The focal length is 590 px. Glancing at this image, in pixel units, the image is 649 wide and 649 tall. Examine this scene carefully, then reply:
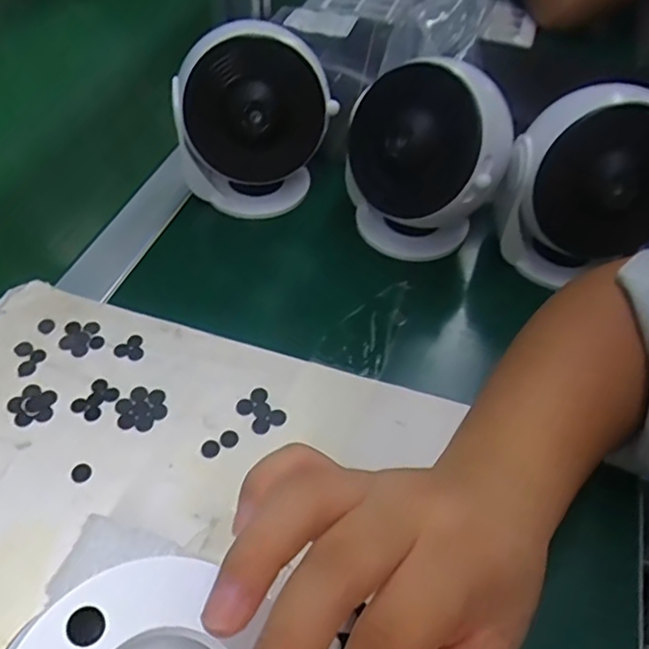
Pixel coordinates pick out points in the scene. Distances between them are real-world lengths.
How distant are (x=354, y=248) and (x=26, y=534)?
0.287 metres

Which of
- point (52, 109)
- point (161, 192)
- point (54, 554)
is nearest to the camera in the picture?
point (54, 554)

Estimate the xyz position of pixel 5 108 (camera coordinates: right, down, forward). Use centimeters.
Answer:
(-85.2, -57.6, 158.7)

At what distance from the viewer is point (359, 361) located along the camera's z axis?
1.245 feet

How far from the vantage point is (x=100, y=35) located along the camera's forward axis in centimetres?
137.8

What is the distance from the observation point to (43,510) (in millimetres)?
309

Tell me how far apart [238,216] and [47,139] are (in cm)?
143.4

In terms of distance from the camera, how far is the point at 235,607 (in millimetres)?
147

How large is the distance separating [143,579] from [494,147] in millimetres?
312

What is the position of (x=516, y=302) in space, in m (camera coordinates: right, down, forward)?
(0.138, -0.016, 0.428)

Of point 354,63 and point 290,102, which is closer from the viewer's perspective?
point 290,102

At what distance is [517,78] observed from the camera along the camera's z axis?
0.638 m

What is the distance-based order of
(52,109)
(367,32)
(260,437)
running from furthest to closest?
(52,109) > (367,32) > (260,437)

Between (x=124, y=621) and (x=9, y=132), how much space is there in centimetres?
178.9

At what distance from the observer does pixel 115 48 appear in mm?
1394

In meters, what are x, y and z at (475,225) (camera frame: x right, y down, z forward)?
(0.118, -0.078, 0.465)

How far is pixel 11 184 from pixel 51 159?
833mm

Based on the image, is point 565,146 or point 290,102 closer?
point 565,146

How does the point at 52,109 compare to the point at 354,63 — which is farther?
the point at 52,109

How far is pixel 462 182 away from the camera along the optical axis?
0.378 metres

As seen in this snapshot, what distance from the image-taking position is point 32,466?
325 mm

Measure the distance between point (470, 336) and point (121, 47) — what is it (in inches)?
51.07

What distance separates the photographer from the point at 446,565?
0.164 metres
